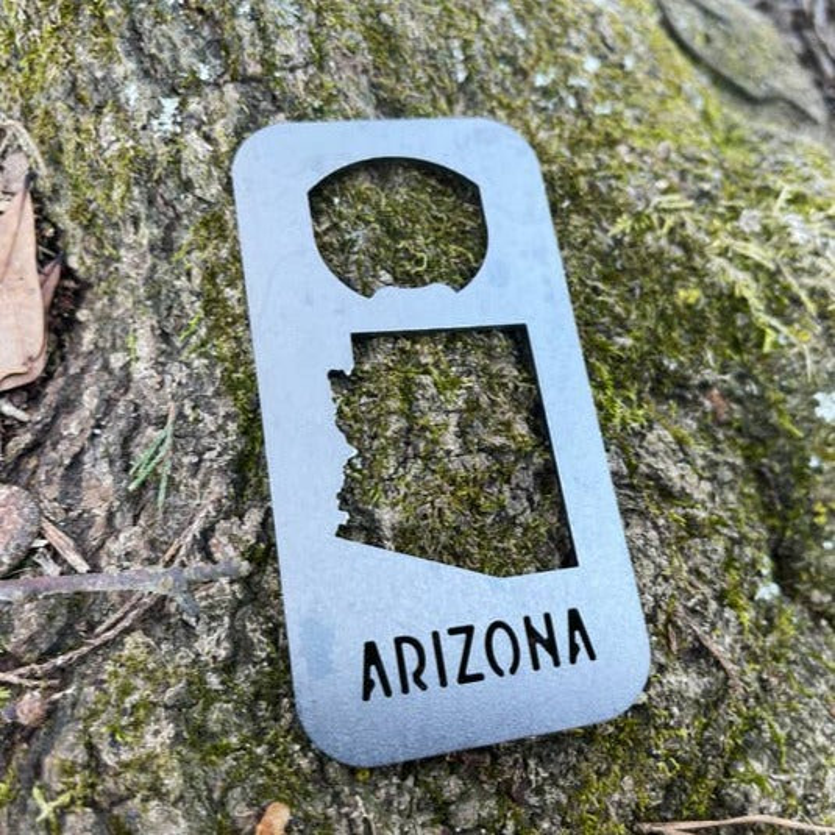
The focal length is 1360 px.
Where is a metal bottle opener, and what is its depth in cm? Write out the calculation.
Location: (403, 606)
Opposite edges: (356, 124), (483, 742)
Size in pixels = sqrt((483 - 356)^2 + (742 - 124)^2) = 631 px
Actual size: about 9.8 cm
Depth = focal length * actual size / size in pixels = 1360 * 9.8 / 631 = 21.1 cm
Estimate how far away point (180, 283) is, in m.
0.22
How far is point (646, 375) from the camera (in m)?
0.24
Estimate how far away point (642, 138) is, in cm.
25.9
